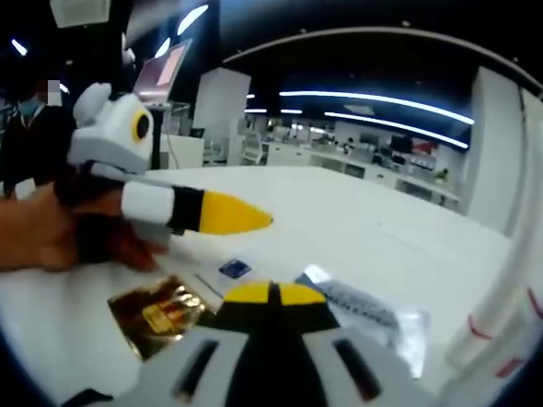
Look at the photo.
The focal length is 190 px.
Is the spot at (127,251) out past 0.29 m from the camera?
No.
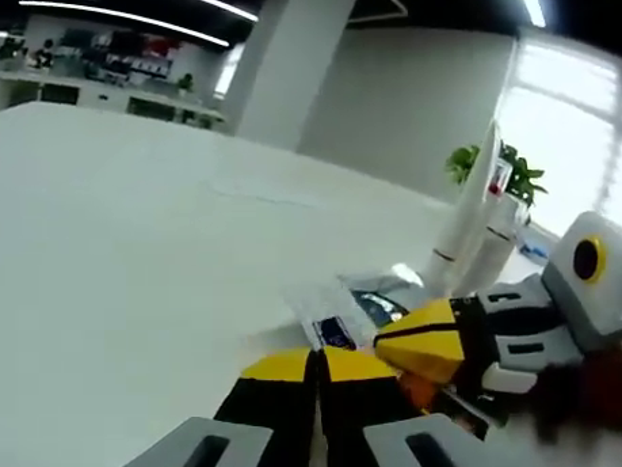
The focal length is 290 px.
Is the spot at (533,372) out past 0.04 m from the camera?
Yes.
